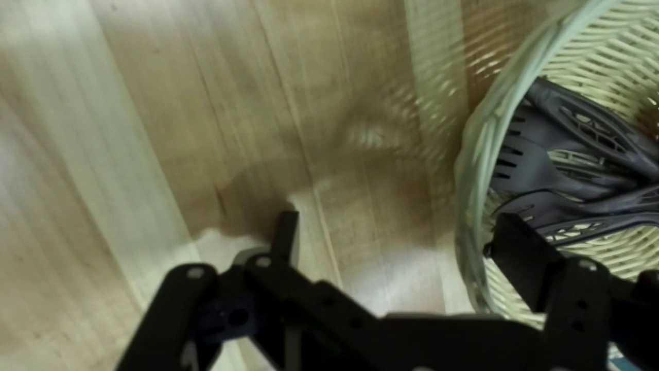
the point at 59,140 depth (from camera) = 121 mm
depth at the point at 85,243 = 132 mm
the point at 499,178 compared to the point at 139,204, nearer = the point at 139,204
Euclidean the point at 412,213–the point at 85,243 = 133 mm
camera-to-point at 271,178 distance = 149 mm
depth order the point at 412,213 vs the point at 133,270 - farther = the point at 412,213
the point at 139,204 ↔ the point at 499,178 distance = 149 mm
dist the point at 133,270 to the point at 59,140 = 52 mm
